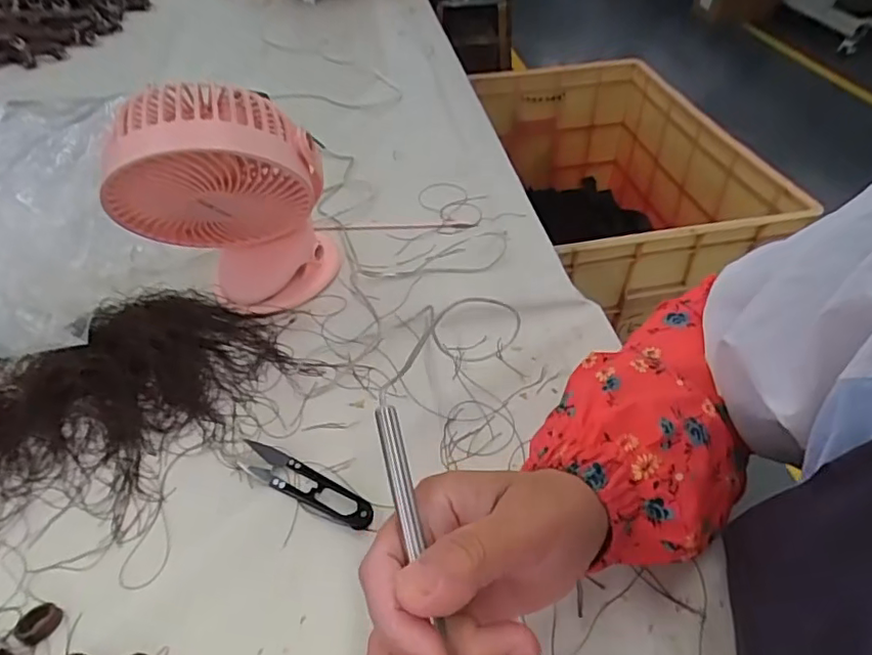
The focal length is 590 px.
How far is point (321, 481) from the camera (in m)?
0.369
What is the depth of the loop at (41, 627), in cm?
32.3
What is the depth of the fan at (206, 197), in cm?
43.9
